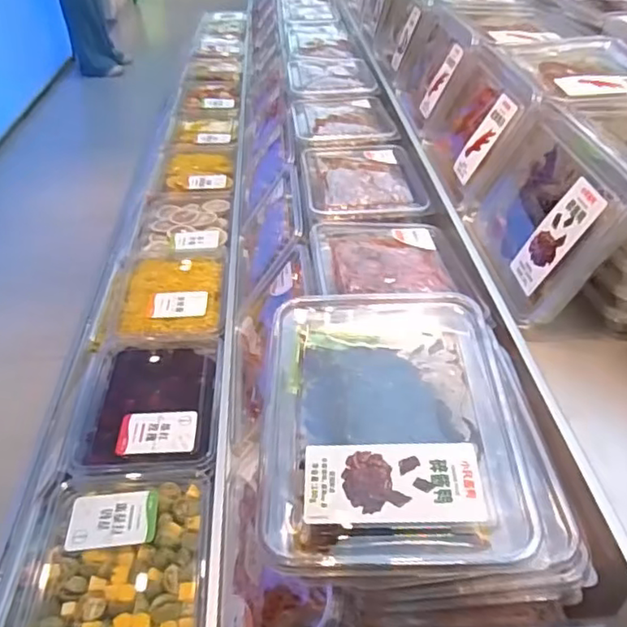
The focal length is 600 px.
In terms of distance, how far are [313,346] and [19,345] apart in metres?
1.712

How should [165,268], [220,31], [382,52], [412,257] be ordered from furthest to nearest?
[220,31] → [382,52] → [165,268] → [412,257]

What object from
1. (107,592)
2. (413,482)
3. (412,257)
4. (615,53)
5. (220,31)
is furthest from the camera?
(220,31)

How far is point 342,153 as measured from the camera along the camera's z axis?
851mm

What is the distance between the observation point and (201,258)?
937mm

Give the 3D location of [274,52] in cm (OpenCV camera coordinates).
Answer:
(-9.3, -61.8, 141.7)

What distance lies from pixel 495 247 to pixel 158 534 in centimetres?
43.0

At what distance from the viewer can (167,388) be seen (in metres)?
0.708

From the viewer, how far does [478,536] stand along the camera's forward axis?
1.066ft

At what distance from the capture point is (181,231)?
3.320ft

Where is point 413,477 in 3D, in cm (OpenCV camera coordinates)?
(5.8, 9.4, 34.4)

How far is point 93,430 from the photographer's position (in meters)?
0.660

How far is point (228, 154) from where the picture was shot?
4.166 ft

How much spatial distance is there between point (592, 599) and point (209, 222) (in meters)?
0.827

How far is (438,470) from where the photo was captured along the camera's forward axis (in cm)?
34.7

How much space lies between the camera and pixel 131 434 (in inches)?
25.07

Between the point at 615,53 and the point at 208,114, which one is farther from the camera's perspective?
the point at 208,114

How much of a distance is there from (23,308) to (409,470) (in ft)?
6.280

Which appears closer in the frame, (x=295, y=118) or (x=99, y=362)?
(x=99, y=362)

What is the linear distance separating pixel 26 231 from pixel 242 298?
1.725 meters

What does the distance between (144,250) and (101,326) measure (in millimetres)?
199

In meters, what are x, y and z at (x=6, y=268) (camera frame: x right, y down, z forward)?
(-1.055, -0.155, 2.059)

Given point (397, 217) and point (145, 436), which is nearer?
point (145, 436)
